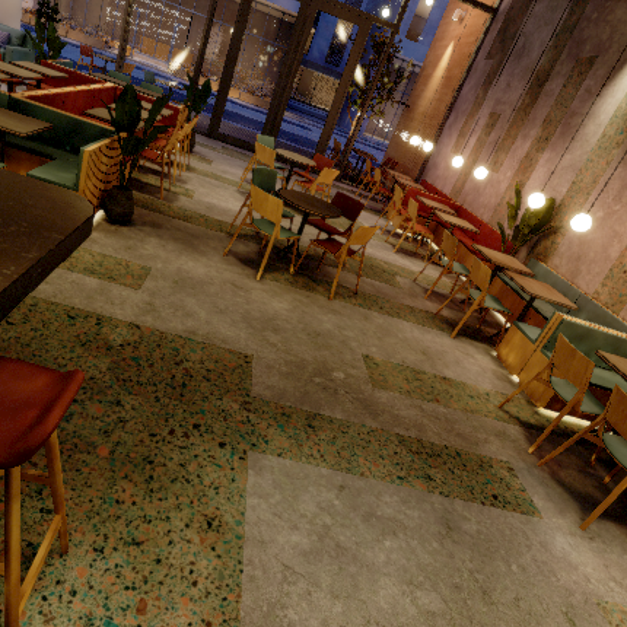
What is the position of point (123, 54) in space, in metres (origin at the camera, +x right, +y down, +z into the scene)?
(-4.71, -6.39, 11.00)

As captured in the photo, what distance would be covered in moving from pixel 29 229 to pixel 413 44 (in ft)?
119

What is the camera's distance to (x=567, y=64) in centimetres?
762

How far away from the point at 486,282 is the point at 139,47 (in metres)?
38.8

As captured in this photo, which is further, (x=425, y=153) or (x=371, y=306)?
(x=425, y=153)

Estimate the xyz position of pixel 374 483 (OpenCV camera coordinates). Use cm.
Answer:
(35, 102, 286)

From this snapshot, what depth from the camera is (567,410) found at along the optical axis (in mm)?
3720

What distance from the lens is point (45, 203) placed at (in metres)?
1.71

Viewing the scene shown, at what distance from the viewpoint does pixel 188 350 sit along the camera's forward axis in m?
3.31

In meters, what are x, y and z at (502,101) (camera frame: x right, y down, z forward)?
(3.64, -4.14, 9.26)

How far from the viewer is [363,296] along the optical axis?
18.1 feet

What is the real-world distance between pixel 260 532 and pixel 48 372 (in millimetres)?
1361

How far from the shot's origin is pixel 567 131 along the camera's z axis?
7.19 metres

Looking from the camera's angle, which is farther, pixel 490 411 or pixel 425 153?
pixel 425 153

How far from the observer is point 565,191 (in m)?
6.90

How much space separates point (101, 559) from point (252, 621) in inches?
26.1

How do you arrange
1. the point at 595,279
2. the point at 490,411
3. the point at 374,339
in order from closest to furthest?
the point at 490,411
the point at 374,339
the point at 595,279

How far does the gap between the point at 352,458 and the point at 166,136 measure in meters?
6.32

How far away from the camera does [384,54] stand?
10692 mm

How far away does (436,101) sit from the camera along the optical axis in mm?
12509

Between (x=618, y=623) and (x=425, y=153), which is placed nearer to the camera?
(x=618, y=623)

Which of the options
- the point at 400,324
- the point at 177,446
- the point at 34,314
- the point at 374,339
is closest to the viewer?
the point at 177,446

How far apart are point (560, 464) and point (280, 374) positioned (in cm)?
233
